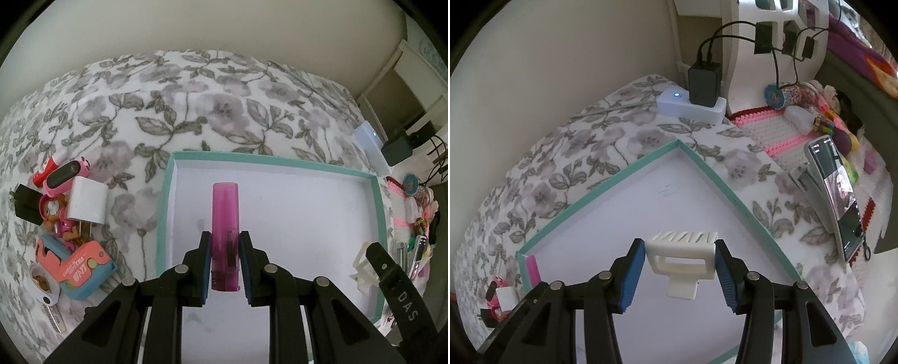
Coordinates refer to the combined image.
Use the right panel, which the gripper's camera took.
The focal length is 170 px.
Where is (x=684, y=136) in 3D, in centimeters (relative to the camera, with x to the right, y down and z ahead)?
(1.1, -9.5, 25.7)

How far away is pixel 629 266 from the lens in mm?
84

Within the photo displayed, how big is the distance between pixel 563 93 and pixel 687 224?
0.438 m

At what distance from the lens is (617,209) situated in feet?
0.691

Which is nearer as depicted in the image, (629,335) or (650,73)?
(629,335)

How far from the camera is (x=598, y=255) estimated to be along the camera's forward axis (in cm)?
18.7

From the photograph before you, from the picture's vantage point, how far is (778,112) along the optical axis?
0.946ft

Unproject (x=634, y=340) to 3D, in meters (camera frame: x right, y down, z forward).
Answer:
(-0.048, 0.160, 0.139)

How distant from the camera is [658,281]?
0.555 feet

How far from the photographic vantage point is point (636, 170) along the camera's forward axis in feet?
0.702

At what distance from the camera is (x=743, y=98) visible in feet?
0.884

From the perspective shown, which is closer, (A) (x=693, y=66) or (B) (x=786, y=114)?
(A) (x=693, y=66)

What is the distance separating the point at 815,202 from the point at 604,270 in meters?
0.295

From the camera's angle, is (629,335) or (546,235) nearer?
(629,335)

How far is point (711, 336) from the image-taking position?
0.136 meters

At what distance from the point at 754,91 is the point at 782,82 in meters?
0.085

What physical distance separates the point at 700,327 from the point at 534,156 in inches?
18.12
